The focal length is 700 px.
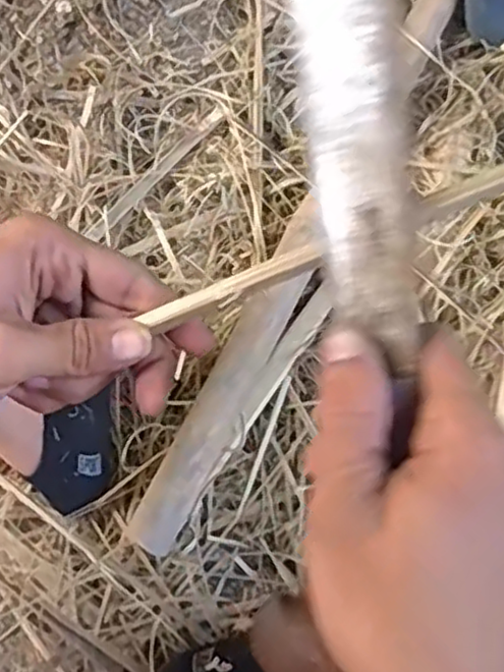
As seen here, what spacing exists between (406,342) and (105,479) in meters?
0.579

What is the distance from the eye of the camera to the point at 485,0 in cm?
89.1

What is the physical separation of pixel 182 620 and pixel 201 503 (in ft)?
0.385

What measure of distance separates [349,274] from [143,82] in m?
0.714

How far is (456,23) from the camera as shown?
93.5cm

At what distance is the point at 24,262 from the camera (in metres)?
0.277

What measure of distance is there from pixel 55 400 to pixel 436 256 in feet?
2.027

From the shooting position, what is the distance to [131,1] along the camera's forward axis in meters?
0.897

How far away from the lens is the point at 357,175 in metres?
0.255

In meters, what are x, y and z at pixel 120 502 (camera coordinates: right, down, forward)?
(-0.147, 0.181, 0.792)

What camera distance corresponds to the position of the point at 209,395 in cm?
76.9

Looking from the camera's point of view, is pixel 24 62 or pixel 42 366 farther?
pixel 24 62

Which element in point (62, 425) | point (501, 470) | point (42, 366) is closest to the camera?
point (501, 470)

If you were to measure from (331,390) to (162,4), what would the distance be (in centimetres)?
81.8

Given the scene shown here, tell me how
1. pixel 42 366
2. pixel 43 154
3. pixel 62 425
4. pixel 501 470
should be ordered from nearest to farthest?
pixel 501 470 < pixel 42 366 < pixel 62 425 < pixel 43 154

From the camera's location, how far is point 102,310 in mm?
296

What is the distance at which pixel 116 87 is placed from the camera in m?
0.873

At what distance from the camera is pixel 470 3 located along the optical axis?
0.895 meters

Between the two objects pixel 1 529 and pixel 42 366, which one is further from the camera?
pixel 1 529

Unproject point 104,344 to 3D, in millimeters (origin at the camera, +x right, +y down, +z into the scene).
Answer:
(-59, 3, 276)

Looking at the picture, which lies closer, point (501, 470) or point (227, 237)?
point (501, 470)

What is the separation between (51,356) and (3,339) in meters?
0.021

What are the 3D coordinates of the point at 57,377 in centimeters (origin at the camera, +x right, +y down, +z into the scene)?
(-7.9, 1.6, 28.2)
